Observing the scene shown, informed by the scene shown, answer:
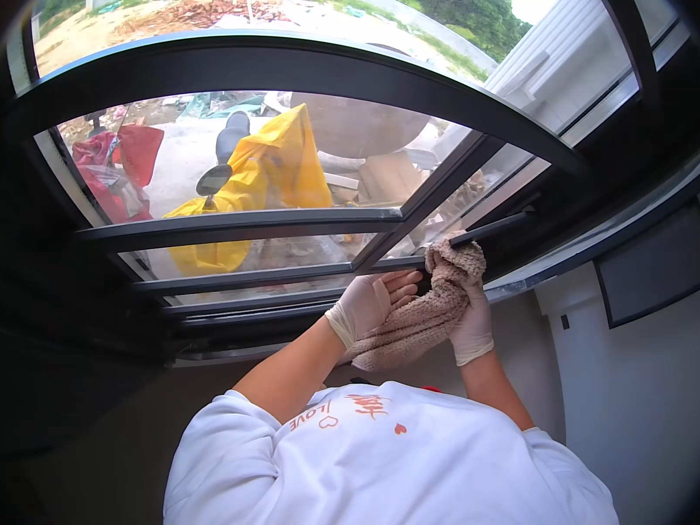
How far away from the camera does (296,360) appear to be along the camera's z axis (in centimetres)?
31.9

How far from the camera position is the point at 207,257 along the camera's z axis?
2.522ft

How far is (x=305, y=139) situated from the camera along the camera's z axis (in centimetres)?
98.1

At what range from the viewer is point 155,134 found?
3.052 feet

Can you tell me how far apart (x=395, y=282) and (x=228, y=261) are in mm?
612

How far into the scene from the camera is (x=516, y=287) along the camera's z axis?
5.753 feet

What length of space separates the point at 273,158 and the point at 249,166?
0.102 meters

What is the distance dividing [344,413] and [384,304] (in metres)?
0.224

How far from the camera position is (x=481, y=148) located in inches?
5.85

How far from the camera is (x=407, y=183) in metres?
1.890

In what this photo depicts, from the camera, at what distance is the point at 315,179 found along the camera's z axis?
124.2 centimetres

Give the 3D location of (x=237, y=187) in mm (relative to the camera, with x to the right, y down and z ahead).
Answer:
(-400, -266, 874)

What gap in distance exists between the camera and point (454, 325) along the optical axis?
34.0cm

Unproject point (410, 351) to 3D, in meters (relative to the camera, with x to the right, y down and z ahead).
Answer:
(0.089, 0.132, 0.376)

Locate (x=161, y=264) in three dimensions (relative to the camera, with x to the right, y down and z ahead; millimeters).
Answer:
(-1408, 16, 1651)

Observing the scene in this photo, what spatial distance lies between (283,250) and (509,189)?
1101 mm

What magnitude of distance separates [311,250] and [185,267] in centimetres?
62.4
